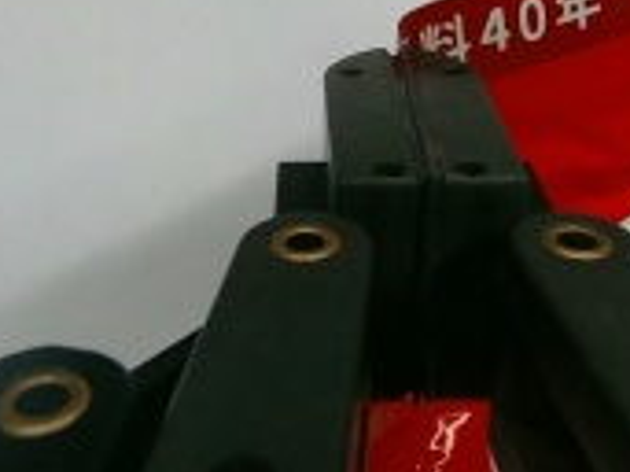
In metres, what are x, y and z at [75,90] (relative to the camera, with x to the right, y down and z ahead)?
(-0.063, -0.038, 0.208)

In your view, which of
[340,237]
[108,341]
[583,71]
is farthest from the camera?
[108,341]

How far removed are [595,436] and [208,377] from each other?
30mm

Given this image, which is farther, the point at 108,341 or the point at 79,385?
the point at 108,341

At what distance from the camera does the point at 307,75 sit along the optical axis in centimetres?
21.6

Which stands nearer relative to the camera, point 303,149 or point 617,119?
point 617,119

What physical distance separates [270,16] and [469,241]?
154 millimetres

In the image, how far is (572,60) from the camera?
12.4 cm

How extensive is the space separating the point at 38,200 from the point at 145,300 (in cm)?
3.7

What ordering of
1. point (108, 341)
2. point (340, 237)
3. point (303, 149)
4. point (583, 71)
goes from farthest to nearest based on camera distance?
point (303, 149)
point (108, 341)
point (583, 71)
point (340, 237)

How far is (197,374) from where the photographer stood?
0.206 ft

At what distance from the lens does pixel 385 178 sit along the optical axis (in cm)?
8.6

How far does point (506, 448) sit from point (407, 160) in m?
0.033

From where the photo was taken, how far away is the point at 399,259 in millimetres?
88

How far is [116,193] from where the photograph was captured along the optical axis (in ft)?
0.644

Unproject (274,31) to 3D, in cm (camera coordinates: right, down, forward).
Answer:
(-1.1, -5.8, 22.2)

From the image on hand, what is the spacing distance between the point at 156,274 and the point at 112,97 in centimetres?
5.2

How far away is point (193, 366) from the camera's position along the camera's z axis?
6.3cm

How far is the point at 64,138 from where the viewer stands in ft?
0.663

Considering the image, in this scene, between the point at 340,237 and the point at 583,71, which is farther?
the point at 583,71

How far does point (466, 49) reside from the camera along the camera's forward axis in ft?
0.395

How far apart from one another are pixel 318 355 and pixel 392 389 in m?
0.031

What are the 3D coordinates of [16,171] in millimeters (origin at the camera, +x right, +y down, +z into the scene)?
(-73, -16, 197)
